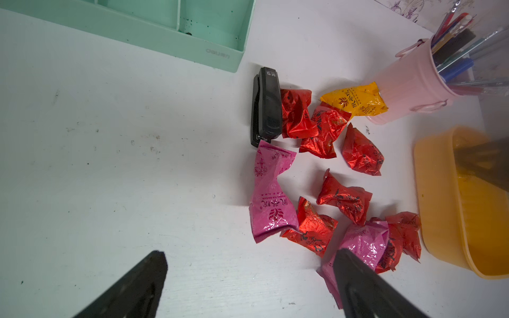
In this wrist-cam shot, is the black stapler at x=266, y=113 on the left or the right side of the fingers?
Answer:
Right
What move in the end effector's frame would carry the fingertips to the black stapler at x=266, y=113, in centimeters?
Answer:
Right 1.8 cm, up 3.2 cm, forward 16.5 cm
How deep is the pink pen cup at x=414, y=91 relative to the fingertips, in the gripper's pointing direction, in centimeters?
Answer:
22.2 cm
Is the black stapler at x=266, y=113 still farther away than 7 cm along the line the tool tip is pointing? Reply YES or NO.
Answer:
YES
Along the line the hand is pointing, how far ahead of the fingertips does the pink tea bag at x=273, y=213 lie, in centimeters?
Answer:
8.2 cm
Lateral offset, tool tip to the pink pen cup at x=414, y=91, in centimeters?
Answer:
Right 24.8 cm
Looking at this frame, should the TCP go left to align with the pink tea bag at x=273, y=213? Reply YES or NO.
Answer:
NO
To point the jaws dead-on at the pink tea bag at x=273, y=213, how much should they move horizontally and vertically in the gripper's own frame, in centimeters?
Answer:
Right 2.2 cm, down 4.9 cm
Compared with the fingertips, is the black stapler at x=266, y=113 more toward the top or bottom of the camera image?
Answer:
Top
